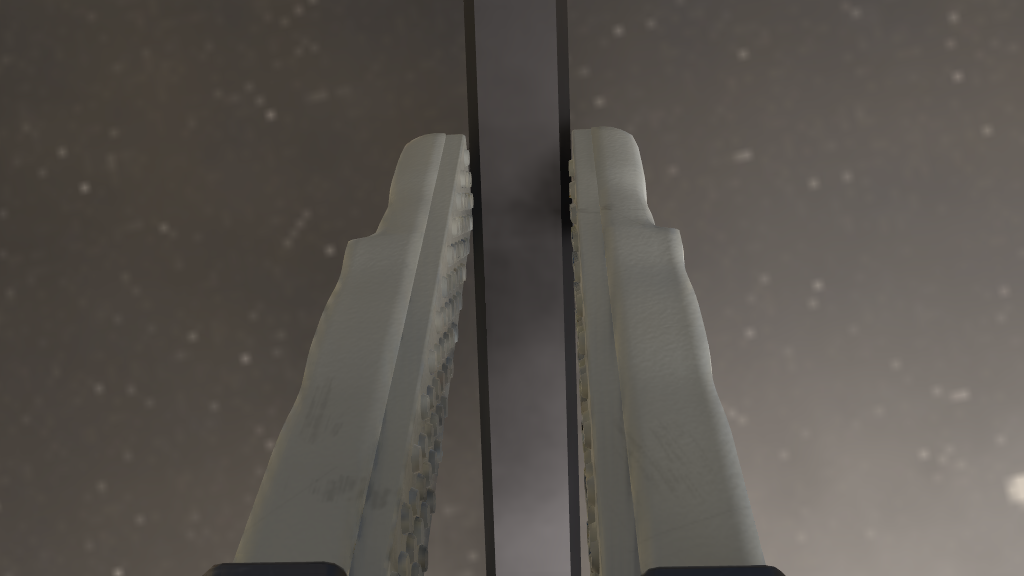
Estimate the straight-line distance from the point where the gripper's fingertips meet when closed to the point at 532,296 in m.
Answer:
0.022

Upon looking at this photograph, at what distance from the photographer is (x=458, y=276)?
0.453ft

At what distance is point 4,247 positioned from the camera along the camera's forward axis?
0.244 m

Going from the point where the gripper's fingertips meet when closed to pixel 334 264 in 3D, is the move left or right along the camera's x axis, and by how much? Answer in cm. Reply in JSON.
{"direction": "left", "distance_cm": 4.7}

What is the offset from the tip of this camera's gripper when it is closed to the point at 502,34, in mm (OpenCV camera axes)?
(-3, -23, -6)

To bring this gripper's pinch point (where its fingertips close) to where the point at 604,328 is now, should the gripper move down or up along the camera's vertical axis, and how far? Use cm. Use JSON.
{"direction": "down", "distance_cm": 2.5}

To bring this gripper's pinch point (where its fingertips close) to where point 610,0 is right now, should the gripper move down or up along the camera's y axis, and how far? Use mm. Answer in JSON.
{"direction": "up", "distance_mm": 52}

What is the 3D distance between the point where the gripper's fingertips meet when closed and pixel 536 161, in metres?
0.005

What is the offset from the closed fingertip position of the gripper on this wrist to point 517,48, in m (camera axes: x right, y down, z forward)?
(-0.001, -0.021, -0.006)

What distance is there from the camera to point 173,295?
0.241 metres

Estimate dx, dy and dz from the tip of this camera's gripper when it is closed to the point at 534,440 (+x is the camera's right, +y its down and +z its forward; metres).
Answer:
(0.003, 0.049, 0.004)

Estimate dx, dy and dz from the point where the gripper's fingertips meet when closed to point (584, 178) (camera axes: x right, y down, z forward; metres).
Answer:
(0.010, 0.004, -0.022)

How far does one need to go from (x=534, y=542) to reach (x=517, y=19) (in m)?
0.095

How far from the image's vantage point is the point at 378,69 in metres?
0.238

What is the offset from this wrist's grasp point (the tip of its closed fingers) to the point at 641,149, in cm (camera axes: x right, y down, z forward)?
(3.1, -1.4, 6.7)

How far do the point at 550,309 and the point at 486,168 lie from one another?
28 mm

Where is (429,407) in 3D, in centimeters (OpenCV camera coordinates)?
(-0.9, 1.3, 10.4)

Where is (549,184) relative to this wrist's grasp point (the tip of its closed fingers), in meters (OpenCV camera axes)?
(0.005, 0.002, -0.003)

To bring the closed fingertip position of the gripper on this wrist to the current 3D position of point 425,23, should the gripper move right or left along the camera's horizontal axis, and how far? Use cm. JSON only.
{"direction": "left", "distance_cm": 2.4}
